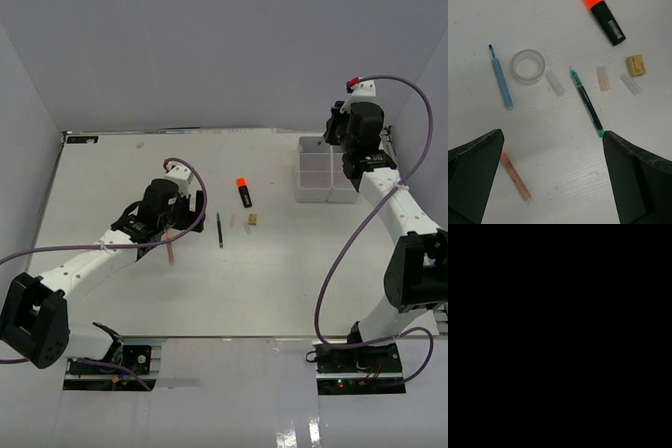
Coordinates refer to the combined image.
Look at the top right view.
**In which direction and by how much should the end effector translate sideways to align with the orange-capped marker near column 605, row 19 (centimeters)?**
right 8.0 centimeters

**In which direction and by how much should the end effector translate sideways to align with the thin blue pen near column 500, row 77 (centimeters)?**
left 8.3 centimeters

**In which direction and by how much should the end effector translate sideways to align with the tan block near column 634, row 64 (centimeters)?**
right 12.8 centimeters

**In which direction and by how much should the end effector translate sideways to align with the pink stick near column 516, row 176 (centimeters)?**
left 5.6 centimeters

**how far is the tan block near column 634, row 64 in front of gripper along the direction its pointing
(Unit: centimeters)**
16.8 centimeters

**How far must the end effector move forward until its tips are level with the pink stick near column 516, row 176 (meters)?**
0.015 meters

